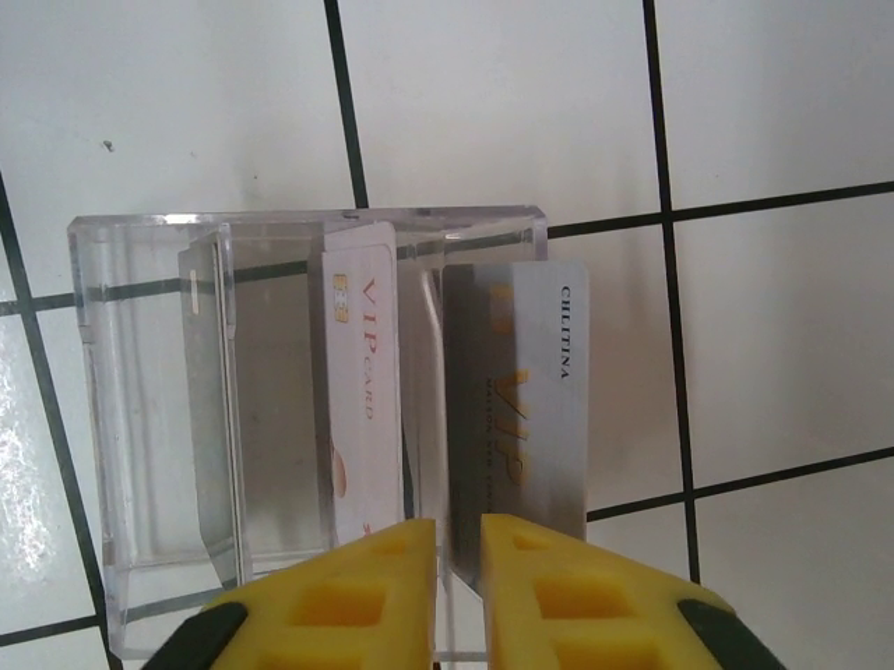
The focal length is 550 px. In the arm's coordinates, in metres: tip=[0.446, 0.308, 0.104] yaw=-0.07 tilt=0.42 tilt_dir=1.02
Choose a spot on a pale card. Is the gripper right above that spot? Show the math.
Pale card: at (361, 377)
Going straight down, the gripper lands at: (401, 423)
Error right in the image: about -0.015 m
Error up in the image: about 0.024 m
Image right, in the arm's axes = (cos(yaw), sin(yaw)) = (cos(-0.07), sin(-0.07)) = (0.998, -0.070)
Image up, in the arm's axes = (-sin(yaw), cos(yaw)) = (0.070, 0.998)
Move = error right * image right + error up * image up = -0.015 * (0.998, -0.070) + 0.024 * (0.070, 0.998) = (-0.013, 0.025) m
Target = tip + move = (0.446, 0.308) + (-0.013, 0.025) = (0.433, 0.333) m
Length of the move = sqrt((-0.013)^2 + 0.025^2) = 0.028 m
Lined up (within 0.02 m)? 0.028 >= 0.02, so no
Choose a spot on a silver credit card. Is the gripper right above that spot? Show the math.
Silver credit card: at (520, 405)
Going straight down, the gripper lands at: (401, 423)
Error right in the image: about 0.015 m
Error up in the image: about 0.020 m
Image right, in the arm's axes = (cos(yaw), sin(yaw)) = (cos(-0.07), sin(-0.07)) = (0.998, -0.070)
Image up, in the arm's axes = (-sin(yaw), cos(yaw)) = (0.070, 0.998)
Move = error right * image right + error up * image up = 0.015 * (0.998, -0.070) + 0.020 * (0.070, 0.998) = (0.016, 0.019) m
Target = tip + move = (0.446, 0.308) + (0.016, 0.019) = (0.462, 0.327) m
Length of the move = sqrt(0.016^2 + 0.019^2) = 0.025 m
Lined up (within 0.02 m)? 0.025 >= 0.02, so no
